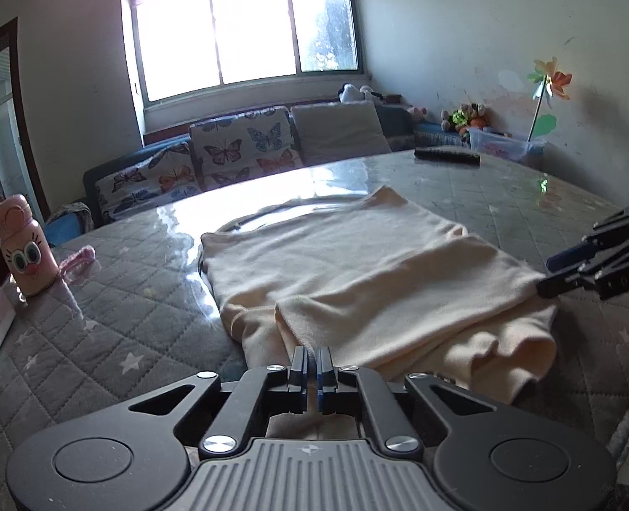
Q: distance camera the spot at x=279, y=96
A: Roughly 2.498 m.
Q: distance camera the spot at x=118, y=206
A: Roughly 1.456 m.
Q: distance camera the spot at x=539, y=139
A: Roughly 1.295 m.
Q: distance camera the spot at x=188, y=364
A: Roughly 0.212 m.
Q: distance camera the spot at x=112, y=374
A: Roughly 0.203 m.
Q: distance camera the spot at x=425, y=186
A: Roughly 0.512 m.
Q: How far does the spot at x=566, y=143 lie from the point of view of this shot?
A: Roughly 1.183 m.
